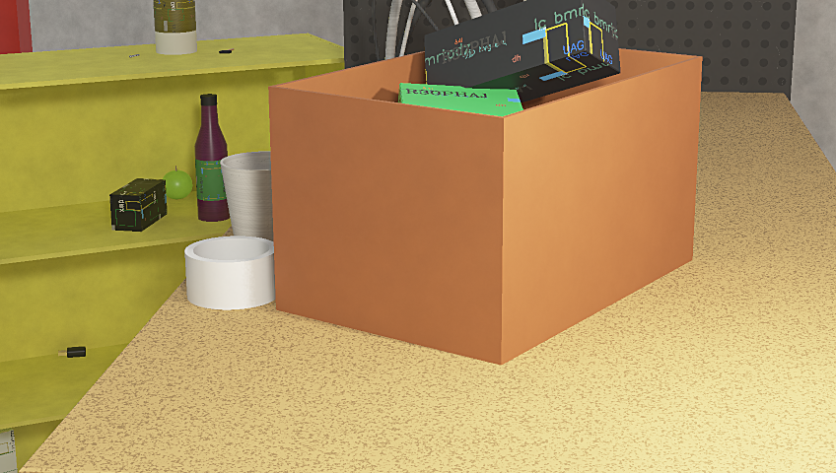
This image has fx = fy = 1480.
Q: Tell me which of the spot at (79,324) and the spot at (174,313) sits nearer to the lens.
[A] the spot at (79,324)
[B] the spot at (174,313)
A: [B]
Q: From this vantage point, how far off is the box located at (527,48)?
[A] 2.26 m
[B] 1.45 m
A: [B]
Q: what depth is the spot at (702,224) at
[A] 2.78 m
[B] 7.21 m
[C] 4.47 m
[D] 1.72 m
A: [D]
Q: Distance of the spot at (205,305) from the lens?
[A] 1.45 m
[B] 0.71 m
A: [A]
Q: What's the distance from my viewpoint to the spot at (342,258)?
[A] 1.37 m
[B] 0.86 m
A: [A]
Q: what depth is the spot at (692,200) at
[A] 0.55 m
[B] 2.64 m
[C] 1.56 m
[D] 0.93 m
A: [C]
